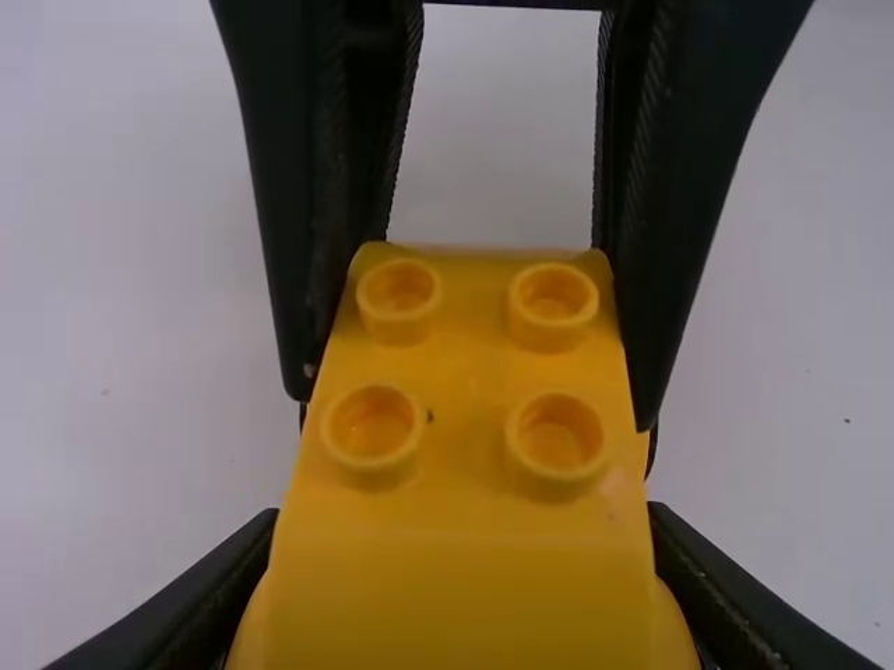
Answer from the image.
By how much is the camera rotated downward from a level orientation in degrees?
approximately 52°
